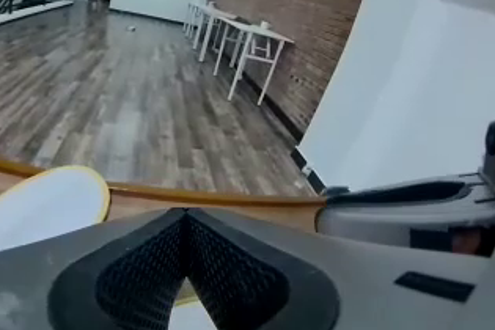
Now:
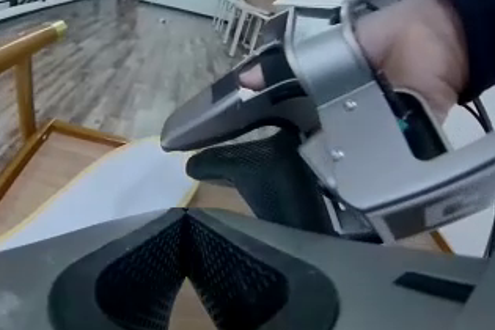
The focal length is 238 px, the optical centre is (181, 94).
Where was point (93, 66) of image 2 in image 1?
[58, 79]
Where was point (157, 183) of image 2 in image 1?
[56, 219]
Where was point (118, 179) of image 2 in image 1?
[15, 216]
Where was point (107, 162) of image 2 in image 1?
[9, 197]
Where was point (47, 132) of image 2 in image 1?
out of view
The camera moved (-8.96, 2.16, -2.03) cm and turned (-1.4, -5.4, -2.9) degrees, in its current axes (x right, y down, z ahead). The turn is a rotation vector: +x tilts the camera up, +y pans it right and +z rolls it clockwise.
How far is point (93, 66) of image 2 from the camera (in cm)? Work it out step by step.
Same point in image 1: (58, 79)
Lens distortion: too large to triangulate
Depth by eye ≈ 209.7 cm
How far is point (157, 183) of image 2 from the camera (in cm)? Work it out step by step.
Same point in image 1: (56, 219)
Lens distortion: too large to triangulate
Depth by eye ≈ 25.1 cm
